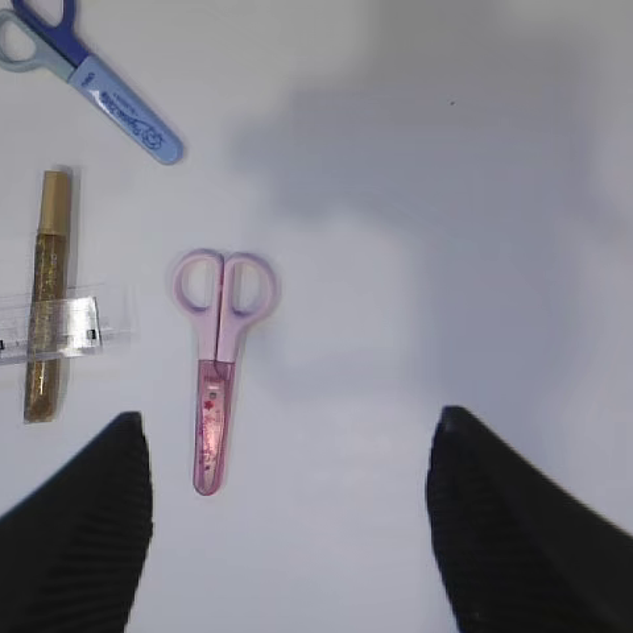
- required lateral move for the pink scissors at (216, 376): Left.
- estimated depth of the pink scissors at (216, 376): 32.6 cm.
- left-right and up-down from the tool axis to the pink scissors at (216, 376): Left 3.2 cm, then down 10.1 cm.
